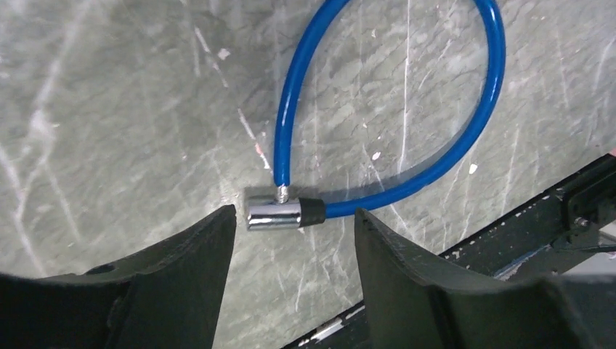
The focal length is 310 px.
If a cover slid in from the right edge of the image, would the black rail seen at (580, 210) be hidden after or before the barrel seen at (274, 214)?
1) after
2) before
2
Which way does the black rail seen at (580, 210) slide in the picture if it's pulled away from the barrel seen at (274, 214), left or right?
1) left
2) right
2
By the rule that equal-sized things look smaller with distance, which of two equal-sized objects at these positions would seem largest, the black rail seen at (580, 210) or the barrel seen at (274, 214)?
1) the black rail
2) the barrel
2
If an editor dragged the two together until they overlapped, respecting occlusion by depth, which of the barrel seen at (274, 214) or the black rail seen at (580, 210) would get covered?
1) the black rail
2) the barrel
1
